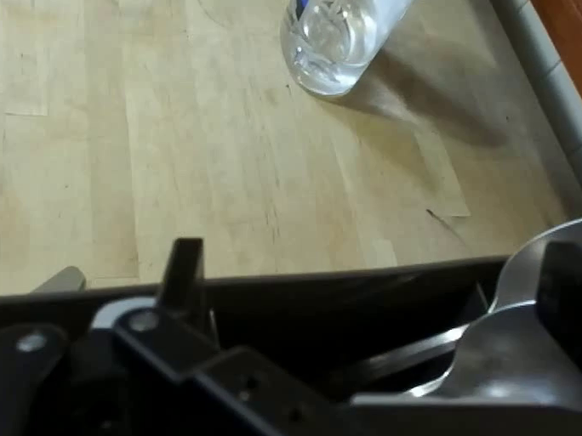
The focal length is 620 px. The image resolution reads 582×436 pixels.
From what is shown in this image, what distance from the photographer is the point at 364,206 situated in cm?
40.9

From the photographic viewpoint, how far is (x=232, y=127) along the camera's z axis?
40.2 centimetres

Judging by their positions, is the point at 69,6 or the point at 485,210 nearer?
the point at 69,6

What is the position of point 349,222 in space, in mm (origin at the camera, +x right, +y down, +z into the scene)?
(36, 3, 398)

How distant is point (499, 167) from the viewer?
476 mm

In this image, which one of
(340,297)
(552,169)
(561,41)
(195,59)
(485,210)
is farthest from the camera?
(552,169)

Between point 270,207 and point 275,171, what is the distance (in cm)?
2.8

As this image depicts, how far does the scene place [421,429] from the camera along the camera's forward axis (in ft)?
0.302

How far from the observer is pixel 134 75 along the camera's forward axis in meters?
0.393

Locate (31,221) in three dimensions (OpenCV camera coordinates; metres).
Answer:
(-0.137, 0.002, 0.321)

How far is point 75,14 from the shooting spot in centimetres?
40.0

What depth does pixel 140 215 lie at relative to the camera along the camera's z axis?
34.6 cm

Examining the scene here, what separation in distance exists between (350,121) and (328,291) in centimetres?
26.2

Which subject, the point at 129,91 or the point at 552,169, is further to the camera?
the point at 552,169

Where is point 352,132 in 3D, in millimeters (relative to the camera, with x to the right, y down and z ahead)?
(43, -61, 439)

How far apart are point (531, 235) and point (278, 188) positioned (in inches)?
7.49

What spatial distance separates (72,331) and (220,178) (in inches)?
9.02

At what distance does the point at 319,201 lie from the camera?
39.8 centimetres

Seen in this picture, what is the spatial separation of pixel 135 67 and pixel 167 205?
104mm

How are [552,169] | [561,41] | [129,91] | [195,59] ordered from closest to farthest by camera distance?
[561,41]
[129,91]
[195,59]
[552,169]

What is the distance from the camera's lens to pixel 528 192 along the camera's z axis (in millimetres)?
476

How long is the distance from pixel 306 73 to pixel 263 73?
0.100 feet

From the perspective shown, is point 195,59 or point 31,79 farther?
point 195,59
